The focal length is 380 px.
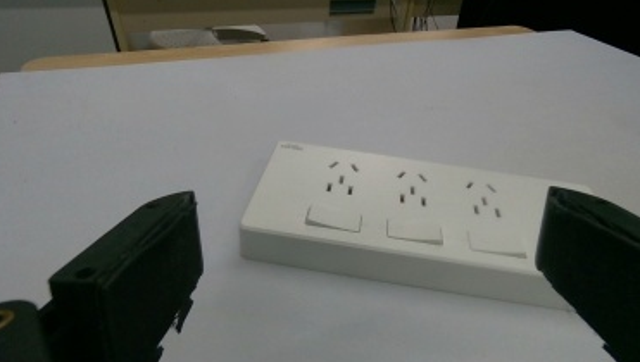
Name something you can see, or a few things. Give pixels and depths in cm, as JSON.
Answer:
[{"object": "power strip", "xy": [413, 223], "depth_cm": 20.6}]

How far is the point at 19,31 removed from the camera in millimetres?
1097

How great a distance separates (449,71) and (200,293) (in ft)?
1.263

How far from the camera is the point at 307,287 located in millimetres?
198

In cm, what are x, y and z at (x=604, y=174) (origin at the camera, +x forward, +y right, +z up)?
(29.8, 23.3, 0.5)

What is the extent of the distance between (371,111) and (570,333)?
9.25 inches

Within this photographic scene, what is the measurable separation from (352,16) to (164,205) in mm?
1634

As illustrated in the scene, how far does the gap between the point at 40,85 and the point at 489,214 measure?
1.291 ft

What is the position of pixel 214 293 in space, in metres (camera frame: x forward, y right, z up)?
(0.191, -0.053, -0.058)

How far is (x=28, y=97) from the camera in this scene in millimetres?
328

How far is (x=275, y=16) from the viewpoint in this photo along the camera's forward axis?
1438 mm

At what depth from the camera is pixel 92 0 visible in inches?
44.44

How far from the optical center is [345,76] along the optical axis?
1.354 ft

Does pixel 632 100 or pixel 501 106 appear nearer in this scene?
pixel 501 106

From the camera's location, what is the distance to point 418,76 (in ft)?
1.403

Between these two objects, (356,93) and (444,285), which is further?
(356,93)

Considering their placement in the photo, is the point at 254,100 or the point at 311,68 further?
the point at 311,68

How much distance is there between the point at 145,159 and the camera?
27.4cm
